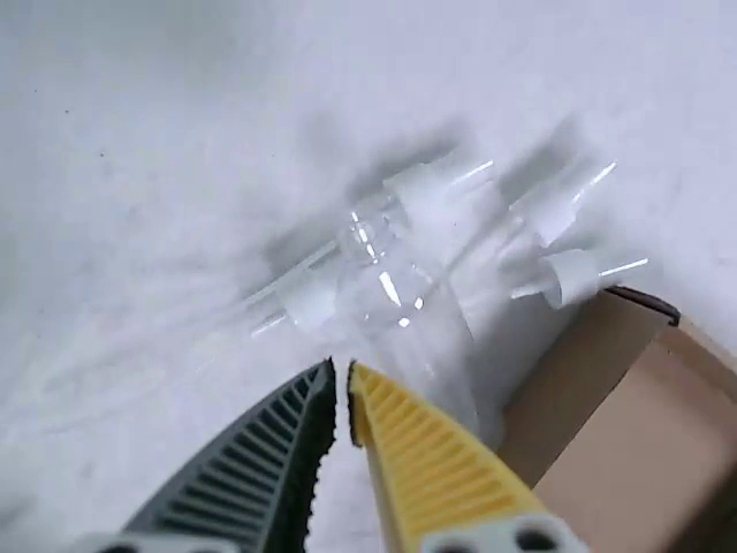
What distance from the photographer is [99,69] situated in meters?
0.19

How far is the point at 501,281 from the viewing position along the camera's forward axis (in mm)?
239

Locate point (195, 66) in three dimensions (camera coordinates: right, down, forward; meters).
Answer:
(-0.067, -0.081, 0.200)

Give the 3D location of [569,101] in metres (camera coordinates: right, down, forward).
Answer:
(0.089, -0.079, 0.234)

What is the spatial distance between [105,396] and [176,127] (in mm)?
115

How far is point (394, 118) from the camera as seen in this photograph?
0.22 metres

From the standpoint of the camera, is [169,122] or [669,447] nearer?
[169,122]

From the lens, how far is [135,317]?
214 millimetres

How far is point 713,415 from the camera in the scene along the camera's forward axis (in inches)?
10.97

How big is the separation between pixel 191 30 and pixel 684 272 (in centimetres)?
25.1

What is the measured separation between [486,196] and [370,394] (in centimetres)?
14.0

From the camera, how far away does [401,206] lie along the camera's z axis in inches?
8.24

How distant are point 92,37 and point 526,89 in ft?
0.57

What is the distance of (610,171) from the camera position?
24.5cm

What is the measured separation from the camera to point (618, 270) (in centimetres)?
25.2

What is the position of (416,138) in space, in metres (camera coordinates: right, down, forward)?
(0.020, -0.060, 0.222)

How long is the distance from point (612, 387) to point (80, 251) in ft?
0.70

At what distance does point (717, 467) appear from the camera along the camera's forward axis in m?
0.29

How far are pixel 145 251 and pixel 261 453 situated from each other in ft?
0.46

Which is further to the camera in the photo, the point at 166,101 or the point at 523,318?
the point at 523,318
